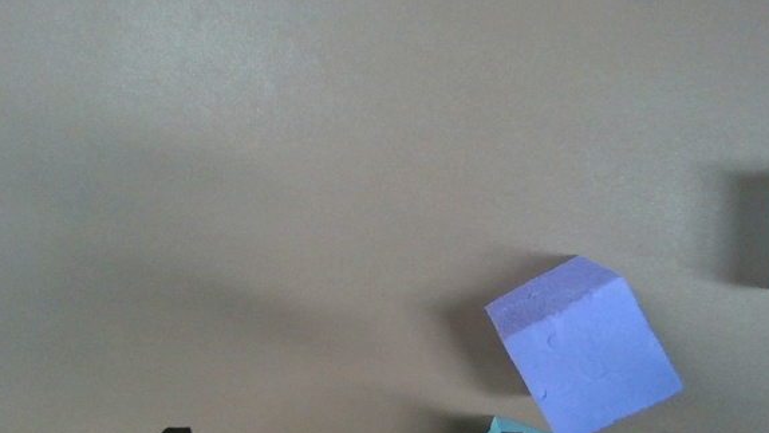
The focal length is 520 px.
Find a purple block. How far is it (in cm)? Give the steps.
Location: (582, 343)
Endpoints: (544, 275), (622, 417)
Size in pixels = √((622 - 544)² + (417 - 275)²) = 162 px
Actual size ≈ 7.7 cm
Distance from the camera = focal length · actual size / size in pixels = 520 · 7.7 / 162 = 24.7 cm
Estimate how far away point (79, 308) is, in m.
0.30
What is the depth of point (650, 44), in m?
0.26
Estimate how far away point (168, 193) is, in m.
0.29
